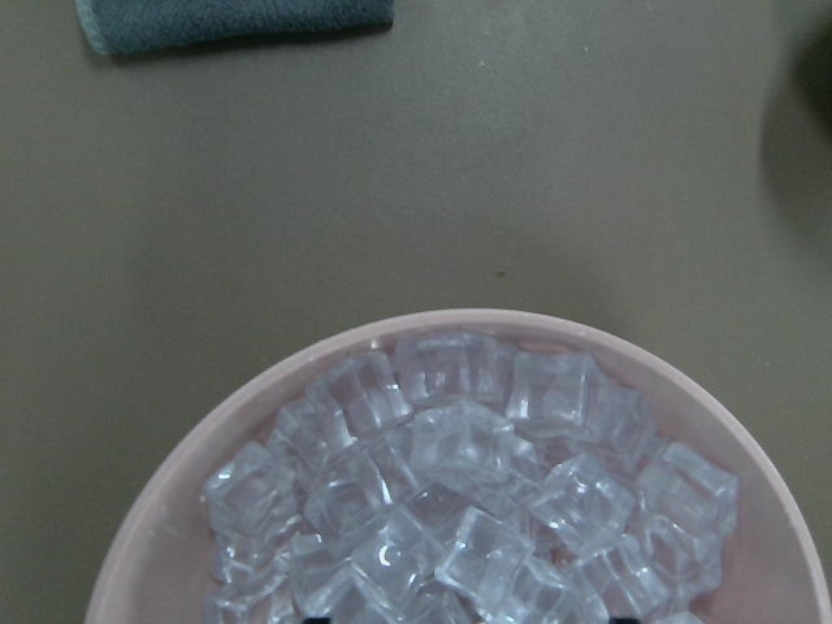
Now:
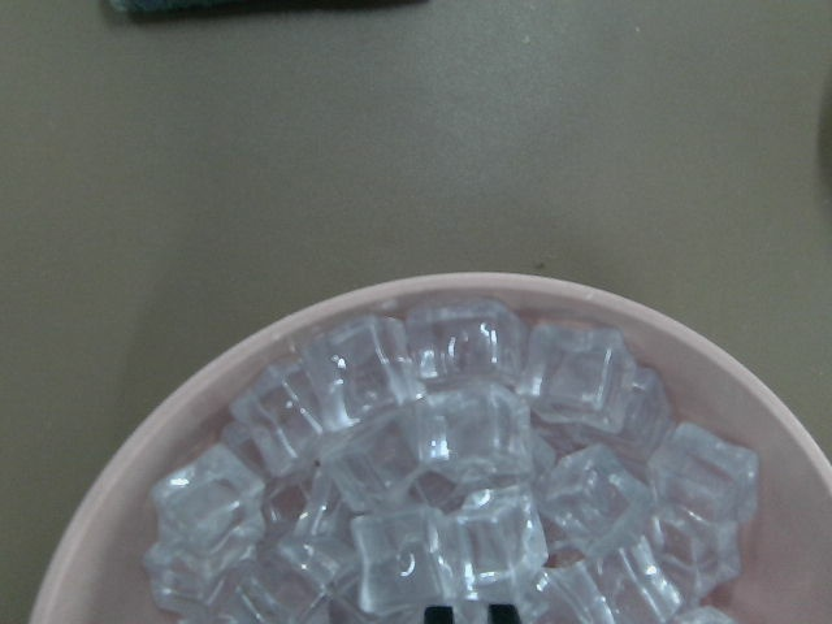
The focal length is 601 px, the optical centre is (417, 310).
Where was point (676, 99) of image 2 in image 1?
[624, 113]
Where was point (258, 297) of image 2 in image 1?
[241, 313]
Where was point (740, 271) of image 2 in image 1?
[688, 271]
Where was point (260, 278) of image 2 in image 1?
[242, 297]
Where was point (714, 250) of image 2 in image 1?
[663, 253]
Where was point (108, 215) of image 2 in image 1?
[100, 244]
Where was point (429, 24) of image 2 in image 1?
[390, 52]
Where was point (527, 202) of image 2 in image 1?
[487, 215]
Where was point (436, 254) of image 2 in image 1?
[404, 267]
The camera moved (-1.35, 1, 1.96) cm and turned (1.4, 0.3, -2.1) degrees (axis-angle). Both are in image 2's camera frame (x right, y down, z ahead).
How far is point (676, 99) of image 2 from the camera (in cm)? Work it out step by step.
Same point in image 1: (624, 113)
Lens distortion: small
Corrected for the turn = (624, 113) rotated by (-1.4, -0.3, 2.1) degrees = (626, 137)
Parallax in x = 626 − 676 = -50 px
Pixels from centre = 626 − 417 = 209 px
Depth = (focal length × move right − pixels from centre × move ahead) ÷ parallax = (601 × (-1.35) − 209 × 1.96) ÷ (-50) = (-811.35 − 409.64) ÷ (-50) = -1220.99 ÷ (-50) = 24.4 cm
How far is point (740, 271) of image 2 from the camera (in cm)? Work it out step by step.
Same point in image 1: (688, 271)
Lens distortion: small
Corrected for the turn = (688, 271) rotated by (-1.4, -0.3, 2.1) degrees = (685, 296)
Parallax in x = 685 − 740 = -55 px
Pixels from centre = 685 − 417 = 268 px
Depth = (focal length × move right − pixels from centre × move ahead) ÷ parallax = (601 × (-1.35) − 268 × 1.96) ÷ (-55) = (-811.35 − 525.28) ÷ (-55) = -1336.63 ÷ (-55) = 24.3 cm
